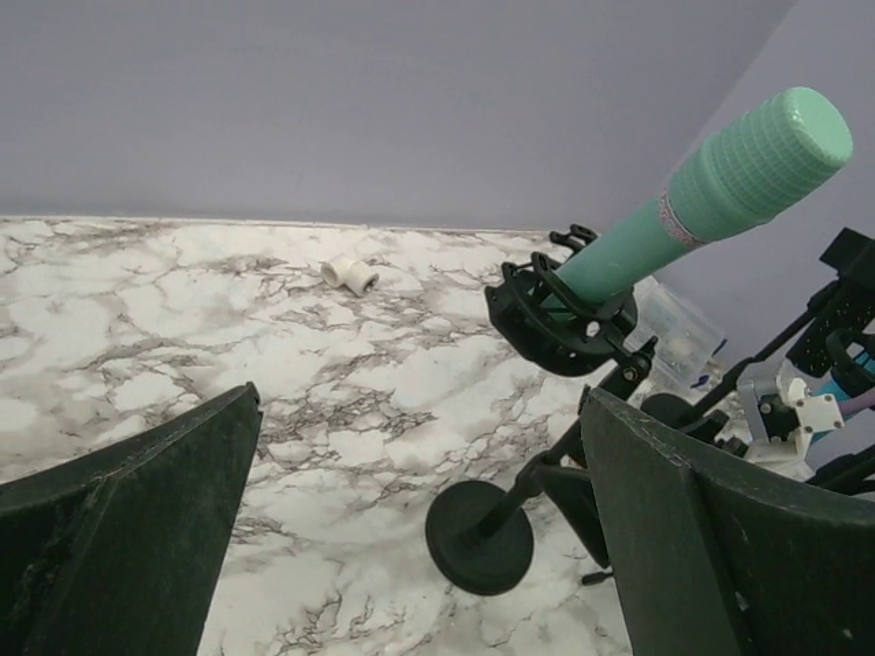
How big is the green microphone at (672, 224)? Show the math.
Actual size ≈ 14.5 cm
Edge pixels: (574, 292), (837, 111)
Apparent size = √((837 − 574)² + (292 − 111)²) = 319 px
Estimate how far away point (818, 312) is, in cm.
54.4
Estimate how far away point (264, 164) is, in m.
0.664
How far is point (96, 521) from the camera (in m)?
0.080
